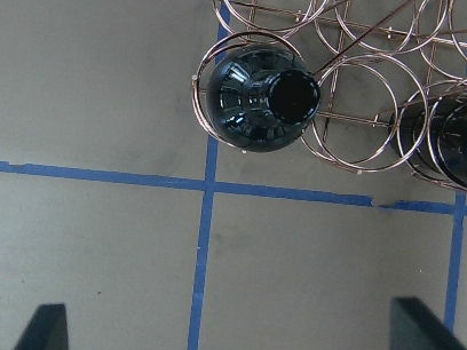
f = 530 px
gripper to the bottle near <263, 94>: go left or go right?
Right
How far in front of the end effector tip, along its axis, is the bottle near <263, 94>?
0.094 m
